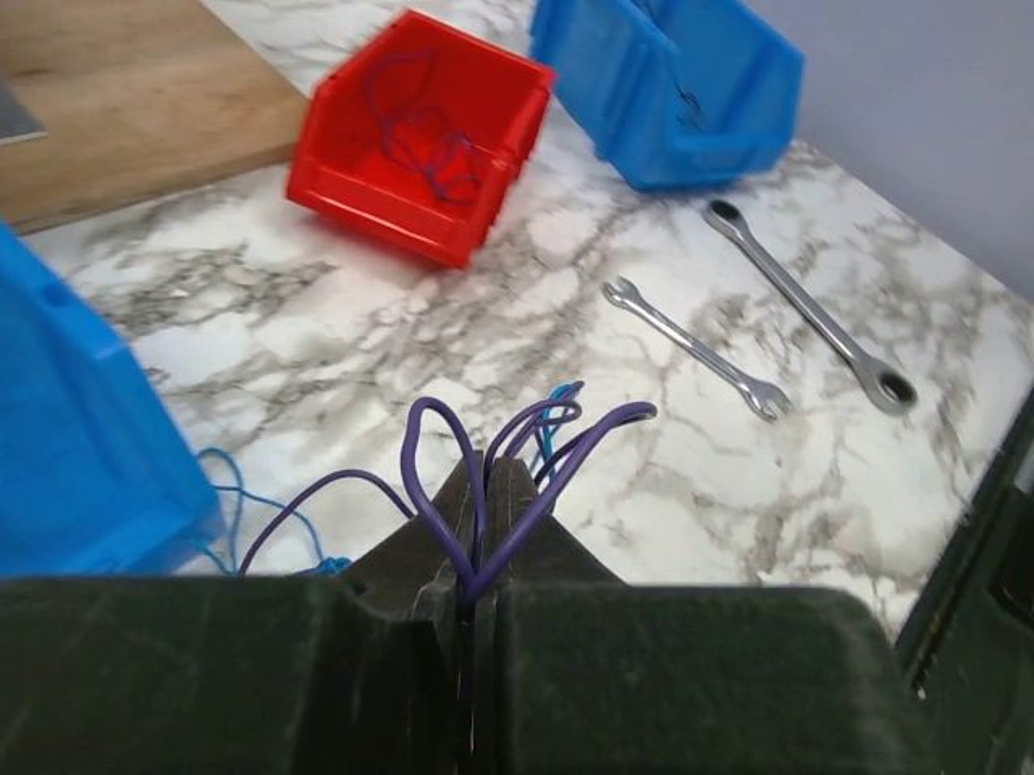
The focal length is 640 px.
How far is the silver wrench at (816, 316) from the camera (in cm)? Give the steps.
Actual size ~ 22.3 cm
Edges: (707, 208), (909, 409)
Size in the image = sqrt((909 - 707)**2 + (409 - 208)**2) = 285 px
Distance = focal length * actual size / size in the image = 640 * 22.3 / 285 = 50.1 cm
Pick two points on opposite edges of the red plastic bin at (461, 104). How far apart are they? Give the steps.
Actual size ~ 12.7 cm
Edges: (316, 90), (517, 176)
Size in the image = sqrt((517 - 316)**2 + (176 - 90)**2) = 219 px
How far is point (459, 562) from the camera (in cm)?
8.3
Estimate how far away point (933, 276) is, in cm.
58.9
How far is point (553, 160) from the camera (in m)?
0.531
